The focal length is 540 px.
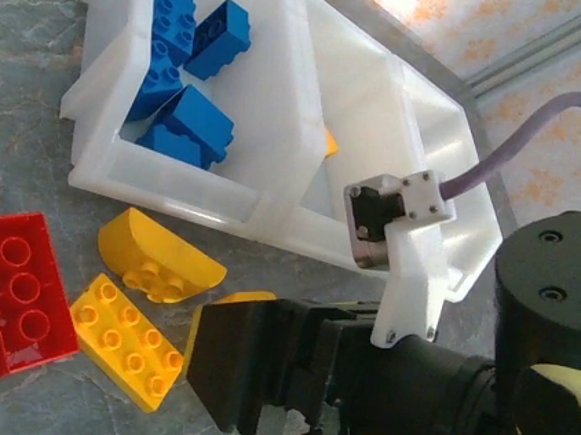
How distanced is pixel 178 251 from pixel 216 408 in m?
0.078

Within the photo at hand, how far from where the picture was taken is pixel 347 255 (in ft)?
1.224

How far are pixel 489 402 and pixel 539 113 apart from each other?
0.400 feet

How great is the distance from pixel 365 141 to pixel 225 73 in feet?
0.425

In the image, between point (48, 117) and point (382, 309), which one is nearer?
point (382, 309)

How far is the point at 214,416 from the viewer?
0.773 ft

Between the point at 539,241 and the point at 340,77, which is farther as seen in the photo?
the point at 340,77

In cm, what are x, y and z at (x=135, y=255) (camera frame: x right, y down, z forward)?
(-7.5, 1.8, 25.9)

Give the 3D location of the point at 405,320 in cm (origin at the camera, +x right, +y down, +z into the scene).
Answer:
(4.7, 4.2, 22.9)

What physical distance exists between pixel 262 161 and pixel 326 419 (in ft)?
0.520

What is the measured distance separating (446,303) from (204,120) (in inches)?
12.82

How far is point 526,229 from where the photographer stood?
6.95 inches

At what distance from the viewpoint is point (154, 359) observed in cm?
26.4

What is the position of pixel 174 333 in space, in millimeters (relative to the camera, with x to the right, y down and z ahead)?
(-63, 62, 289)

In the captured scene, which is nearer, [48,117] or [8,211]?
[8,211]

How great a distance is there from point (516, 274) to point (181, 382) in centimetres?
18.5

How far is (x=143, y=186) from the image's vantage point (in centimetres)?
26.2

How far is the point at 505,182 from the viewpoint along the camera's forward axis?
845 mm

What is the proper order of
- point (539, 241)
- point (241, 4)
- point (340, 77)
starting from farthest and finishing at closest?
point (340, 77) > point (241, 4) > point (539, 241)

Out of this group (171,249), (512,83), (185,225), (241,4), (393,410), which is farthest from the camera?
(512,83)

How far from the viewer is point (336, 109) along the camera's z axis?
474 millimetres

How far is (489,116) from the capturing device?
2.946ft

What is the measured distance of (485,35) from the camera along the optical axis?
0.817 m
